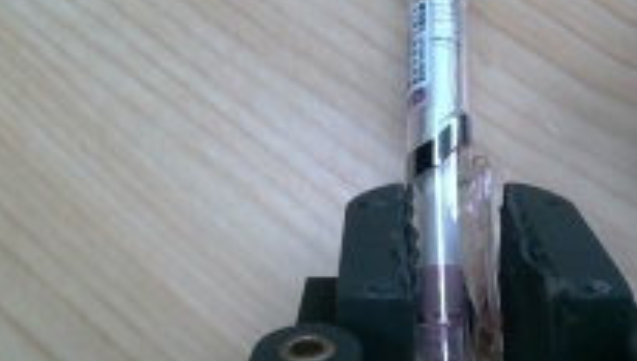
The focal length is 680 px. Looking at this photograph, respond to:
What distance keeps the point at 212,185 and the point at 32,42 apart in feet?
0.176

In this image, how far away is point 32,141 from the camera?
0.136 metres

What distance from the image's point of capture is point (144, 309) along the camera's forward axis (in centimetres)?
11.7

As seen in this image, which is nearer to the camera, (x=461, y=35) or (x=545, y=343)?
(x=545, y=343)

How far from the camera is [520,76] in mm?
129

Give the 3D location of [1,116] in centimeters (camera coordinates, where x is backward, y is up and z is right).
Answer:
(-14.0, 1.2, -6.1)

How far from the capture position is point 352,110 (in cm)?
13.0

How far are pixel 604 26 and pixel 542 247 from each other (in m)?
0.075

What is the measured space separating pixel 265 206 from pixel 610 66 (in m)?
0.072

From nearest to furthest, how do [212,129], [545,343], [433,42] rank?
1. [545,343]
2. [433,42]
3. [212,129]

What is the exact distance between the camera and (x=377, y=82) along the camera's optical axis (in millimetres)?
133

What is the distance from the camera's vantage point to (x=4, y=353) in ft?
0.382

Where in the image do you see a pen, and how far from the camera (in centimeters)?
(436, 110), 9.9 centimeters

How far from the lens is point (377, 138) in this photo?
12.7 centimetres

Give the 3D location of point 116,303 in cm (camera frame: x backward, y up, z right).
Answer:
(-11.8, -2.1, -3.4)

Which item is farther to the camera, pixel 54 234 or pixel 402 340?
pixel 54 234

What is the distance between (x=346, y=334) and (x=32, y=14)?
0.114m

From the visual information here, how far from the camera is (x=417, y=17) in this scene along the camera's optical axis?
119 mm
